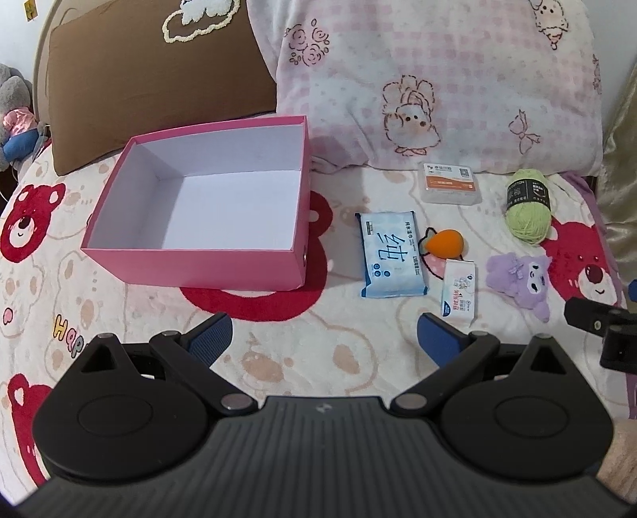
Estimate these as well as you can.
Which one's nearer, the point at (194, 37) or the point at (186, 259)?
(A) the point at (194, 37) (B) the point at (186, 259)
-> B
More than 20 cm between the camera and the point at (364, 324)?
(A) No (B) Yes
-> B
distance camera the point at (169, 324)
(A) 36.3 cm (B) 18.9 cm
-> A
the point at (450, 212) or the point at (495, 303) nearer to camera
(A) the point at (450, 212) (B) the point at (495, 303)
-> B
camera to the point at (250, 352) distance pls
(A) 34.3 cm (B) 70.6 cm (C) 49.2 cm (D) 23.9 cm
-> A
